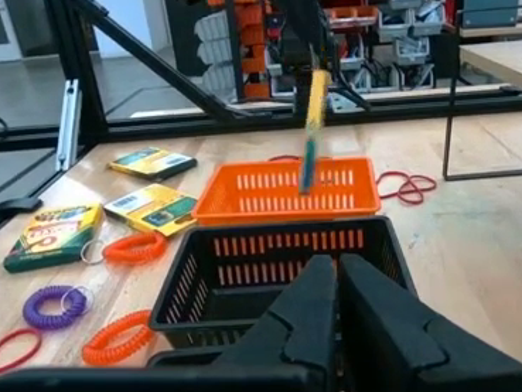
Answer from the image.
If the robot shifts sideways to the camera's left, does it go away from or toward the orange coil seen at (103, 354)? Answer: Toward
If this photo were placed immediately to the left of another photo, would the purple coil seen at (47, 321) be closer to the join than to this photo's outer edge? Answer: No
